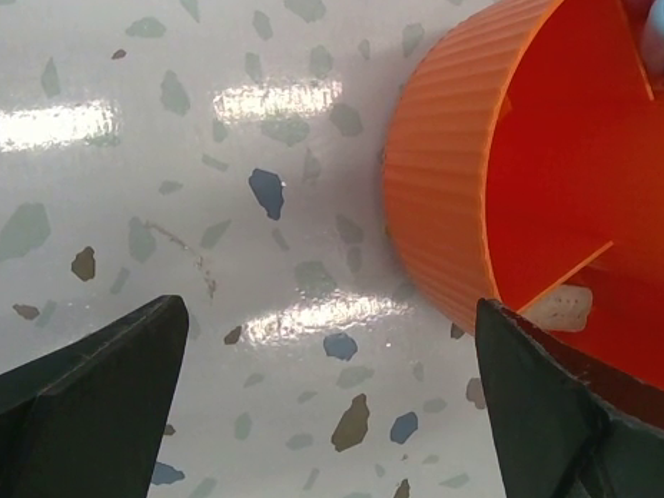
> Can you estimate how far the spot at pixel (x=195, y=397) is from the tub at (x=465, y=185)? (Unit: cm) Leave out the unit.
14.2
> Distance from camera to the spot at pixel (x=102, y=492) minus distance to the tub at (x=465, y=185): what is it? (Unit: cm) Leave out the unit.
-4.8
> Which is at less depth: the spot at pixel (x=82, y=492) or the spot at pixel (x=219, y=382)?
spot at pixel (x=82, y=492)
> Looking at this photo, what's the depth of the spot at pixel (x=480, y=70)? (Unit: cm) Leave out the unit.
15.5
